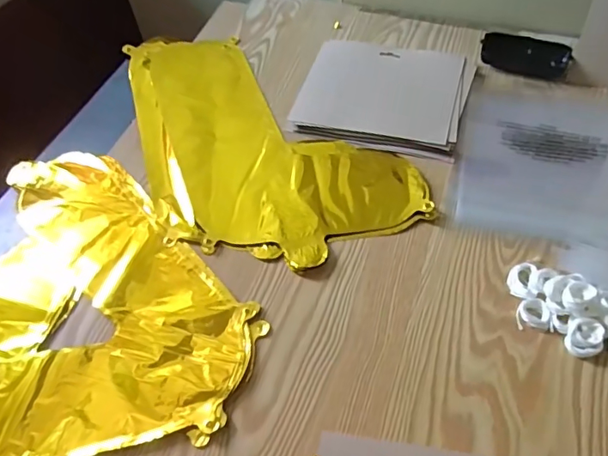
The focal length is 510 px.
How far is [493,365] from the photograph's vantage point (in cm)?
43.5

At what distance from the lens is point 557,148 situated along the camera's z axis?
59.2cm

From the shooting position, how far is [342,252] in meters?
0.521

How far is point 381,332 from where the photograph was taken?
46.0cm

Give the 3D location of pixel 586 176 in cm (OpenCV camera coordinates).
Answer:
(31.3, -5.6, 55.8)

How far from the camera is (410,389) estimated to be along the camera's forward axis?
16.81 inches

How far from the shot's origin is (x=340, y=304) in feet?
1.586

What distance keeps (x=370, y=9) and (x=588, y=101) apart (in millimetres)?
345

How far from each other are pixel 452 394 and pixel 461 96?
39.1cm

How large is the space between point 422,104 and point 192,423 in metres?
0.465

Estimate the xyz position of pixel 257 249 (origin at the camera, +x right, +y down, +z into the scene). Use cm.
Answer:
(-4.9, 2.3, 52.8)

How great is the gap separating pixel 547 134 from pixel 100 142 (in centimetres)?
60.8

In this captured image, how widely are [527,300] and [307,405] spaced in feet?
0.739

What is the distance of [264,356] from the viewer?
0.454 m

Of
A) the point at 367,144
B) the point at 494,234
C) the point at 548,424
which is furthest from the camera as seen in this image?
the point at 367,144

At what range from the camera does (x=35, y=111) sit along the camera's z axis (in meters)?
1.209

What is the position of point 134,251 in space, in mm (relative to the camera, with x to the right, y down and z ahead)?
(-179, 25, 537)

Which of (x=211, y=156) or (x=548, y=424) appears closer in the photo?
(x=548, y=424)

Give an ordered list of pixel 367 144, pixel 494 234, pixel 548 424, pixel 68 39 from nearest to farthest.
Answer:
pixel 548 424 < pixel 494 234 < pixel 367 144 < pixel 68 39

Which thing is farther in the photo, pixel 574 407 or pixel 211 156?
pixel 211 156

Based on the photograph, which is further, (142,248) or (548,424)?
(142,248)

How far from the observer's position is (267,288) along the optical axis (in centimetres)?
50.2
